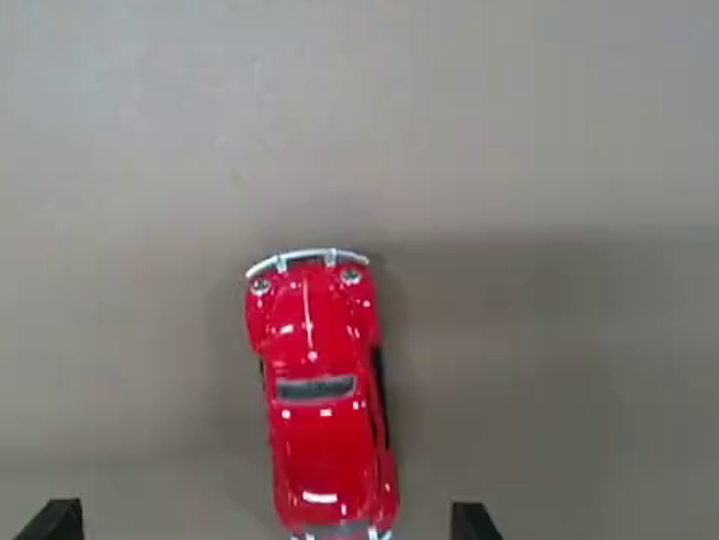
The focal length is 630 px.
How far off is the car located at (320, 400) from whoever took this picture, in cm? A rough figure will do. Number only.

20

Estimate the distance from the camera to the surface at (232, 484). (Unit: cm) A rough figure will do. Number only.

24

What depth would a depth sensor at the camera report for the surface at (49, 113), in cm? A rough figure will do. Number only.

22

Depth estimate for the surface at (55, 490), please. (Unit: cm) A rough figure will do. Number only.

24

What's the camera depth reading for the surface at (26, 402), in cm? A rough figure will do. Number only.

24

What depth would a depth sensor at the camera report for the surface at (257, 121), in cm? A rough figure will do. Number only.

22

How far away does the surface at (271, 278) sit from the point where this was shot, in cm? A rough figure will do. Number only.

21

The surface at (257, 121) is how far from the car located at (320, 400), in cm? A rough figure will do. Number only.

10

